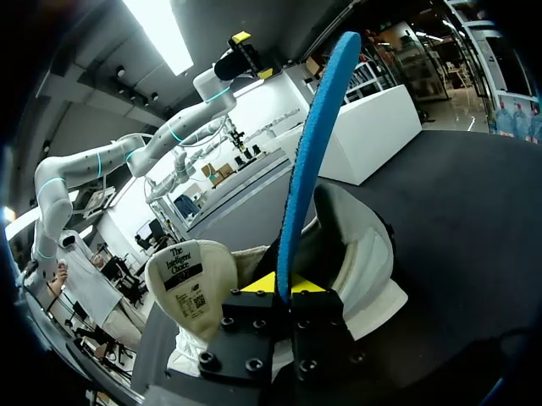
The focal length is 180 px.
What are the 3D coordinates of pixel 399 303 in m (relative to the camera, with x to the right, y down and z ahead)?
(0.103, 0.085, 0.117)

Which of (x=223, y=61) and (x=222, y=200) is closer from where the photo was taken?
(x=223, y=61)

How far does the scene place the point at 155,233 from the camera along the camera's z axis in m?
1.693

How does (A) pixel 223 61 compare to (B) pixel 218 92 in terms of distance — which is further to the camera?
(B) pixel 218 92

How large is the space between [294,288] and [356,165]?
0.974ft

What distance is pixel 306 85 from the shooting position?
13.451ft

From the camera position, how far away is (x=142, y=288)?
9.741ft

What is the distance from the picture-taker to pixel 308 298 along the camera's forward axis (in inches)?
3.18

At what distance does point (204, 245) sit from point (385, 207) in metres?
0.246

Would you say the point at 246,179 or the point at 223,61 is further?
the point at 246,179

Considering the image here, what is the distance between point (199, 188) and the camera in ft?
13.862

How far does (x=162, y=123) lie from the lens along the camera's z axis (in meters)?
3.330

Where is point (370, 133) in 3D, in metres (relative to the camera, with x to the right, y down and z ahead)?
(0.176, -0.153, 0.309)

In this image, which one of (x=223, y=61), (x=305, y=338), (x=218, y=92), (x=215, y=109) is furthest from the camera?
(x=215, y=109)

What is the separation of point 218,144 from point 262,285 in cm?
237.3

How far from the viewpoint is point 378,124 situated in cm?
30.8

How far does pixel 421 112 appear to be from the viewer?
2181 mm

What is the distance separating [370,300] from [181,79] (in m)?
4.633

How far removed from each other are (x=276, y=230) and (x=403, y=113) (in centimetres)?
42.5

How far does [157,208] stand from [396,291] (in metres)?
2.162

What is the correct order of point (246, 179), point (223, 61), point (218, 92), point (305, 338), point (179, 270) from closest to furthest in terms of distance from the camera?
point (305, 338)
point (179, 270)
point (223, 61)
point (218, 92)
point (246, 179)

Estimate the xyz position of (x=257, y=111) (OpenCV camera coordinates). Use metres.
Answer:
(-0.681, -2.545, 4.141)

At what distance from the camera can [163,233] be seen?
1852 mm
